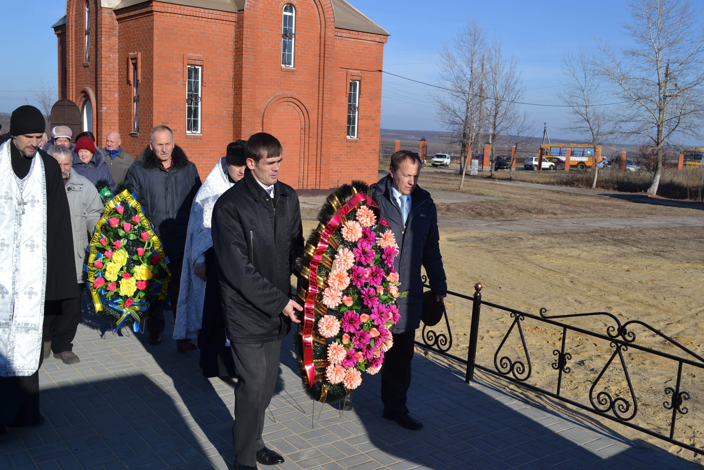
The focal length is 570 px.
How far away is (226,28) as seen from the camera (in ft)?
62.9

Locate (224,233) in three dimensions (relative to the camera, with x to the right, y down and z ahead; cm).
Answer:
(-76, -1, 335)

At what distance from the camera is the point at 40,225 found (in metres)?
4.05

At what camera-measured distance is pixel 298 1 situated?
66.1ft

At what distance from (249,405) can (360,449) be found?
100cm

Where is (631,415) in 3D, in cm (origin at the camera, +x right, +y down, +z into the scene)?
(265, 171, 538)

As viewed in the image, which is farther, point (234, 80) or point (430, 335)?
point (234, 80)

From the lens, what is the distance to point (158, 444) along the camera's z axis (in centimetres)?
392

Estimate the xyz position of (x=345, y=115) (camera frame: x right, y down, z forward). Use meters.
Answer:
(-0.26, -4.62, 22.00)

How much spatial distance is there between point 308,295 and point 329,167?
60.1 feet

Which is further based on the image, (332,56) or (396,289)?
(332,56)

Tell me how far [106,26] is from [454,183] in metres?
22.0

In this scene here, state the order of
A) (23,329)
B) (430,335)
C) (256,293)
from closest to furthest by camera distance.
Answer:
(256,293) → (23,329) → (430,335)

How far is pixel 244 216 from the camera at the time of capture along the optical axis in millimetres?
3395

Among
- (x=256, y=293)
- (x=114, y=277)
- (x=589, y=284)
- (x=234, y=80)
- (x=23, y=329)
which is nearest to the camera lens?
(x=256, y=293)

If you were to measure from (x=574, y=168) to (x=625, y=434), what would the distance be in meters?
52.3

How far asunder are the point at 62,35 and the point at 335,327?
26.3 metres

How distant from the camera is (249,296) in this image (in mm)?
3322

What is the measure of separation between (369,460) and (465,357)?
3.03 m

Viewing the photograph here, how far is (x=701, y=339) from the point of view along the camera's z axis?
787 cm

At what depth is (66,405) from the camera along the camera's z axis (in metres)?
4.42

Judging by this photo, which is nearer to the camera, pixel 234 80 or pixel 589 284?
pixel 589 284

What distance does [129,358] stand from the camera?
18.1 feet
